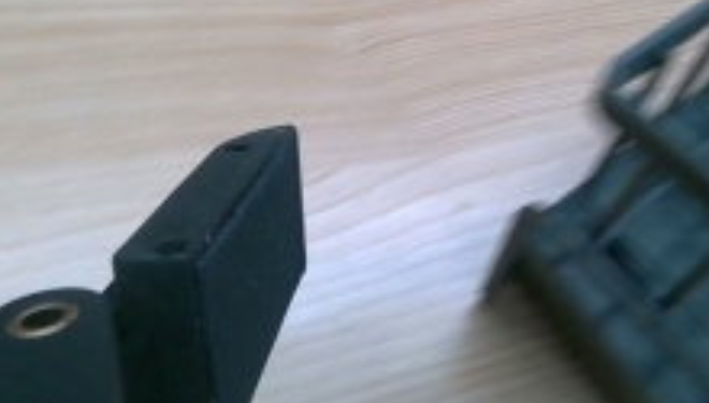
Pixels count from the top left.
In this image, the depth of pixel column 88, row 1 is roughly 10.1 in.
Of pixel column 575, row 343 and pixel column 256, row 24, the camera is farther from pixel column 256, row 24.
Between pixel column 146, row 269 and pixel column 572, row 249, the one more in the foreground is pixel column 146, row 269.
From where the picture was taken, pixel column 700, row 243 is about 6.9 in away.
In the real scene, pixel column 494, row 24 and pixel column 256, row 24 are separated by 3.5 in, point to point.
The range from the camera to pixel column 494, row 24 is 10.4 in.
